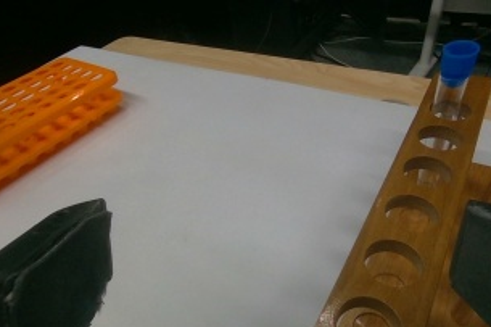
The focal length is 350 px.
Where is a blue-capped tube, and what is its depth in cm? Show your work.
Location: (461, 50)
Opposite edges: (445, 118), (463, 40)
Size in the image = √((463 - 445)² + (118 - 40)²) = 80 px
Physical size ≈ 4.3 cm
Depth = focal length · physical size / size in the image = 350 · 4.3 / 80 = 18.8 cm
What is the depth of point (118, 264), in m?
0.268
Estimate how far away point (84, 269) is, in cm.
7.4
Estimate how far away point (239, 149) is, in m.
0.349
